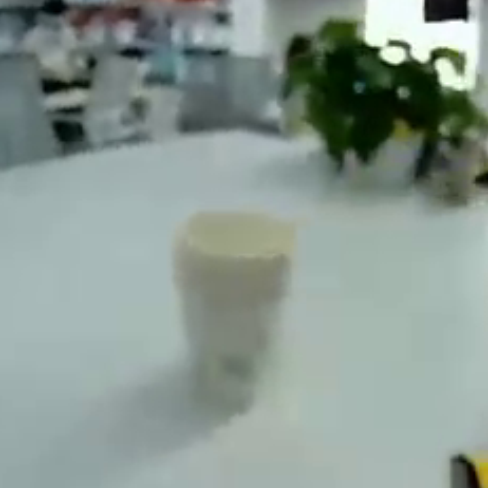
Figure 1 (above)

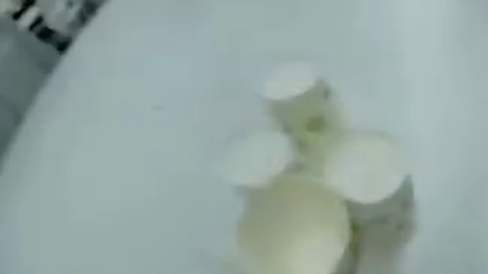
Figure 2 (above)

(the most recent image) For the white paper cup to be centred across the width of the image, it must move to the left.
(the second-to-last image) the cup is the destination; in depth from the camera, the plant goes closer
